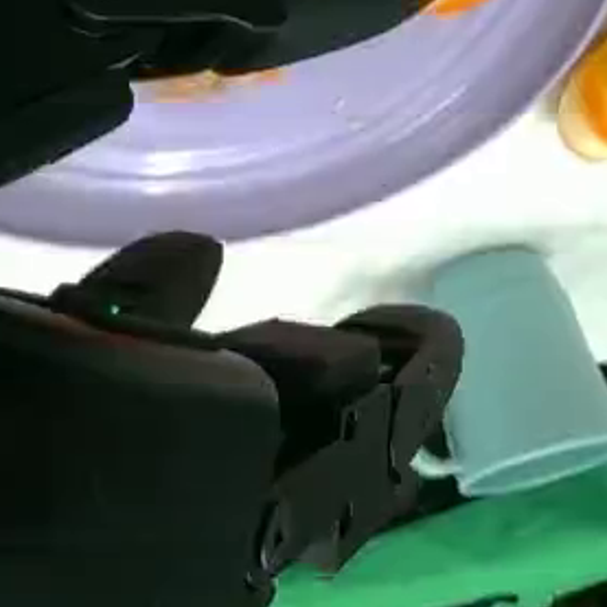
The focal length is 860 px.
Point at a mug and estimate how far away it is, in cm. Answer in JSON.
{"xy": [531, 413], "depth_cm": 36.4}
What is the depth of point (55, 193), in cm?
25.9
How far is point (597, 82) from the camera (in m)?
0.271
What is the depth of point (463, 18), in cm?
24.5
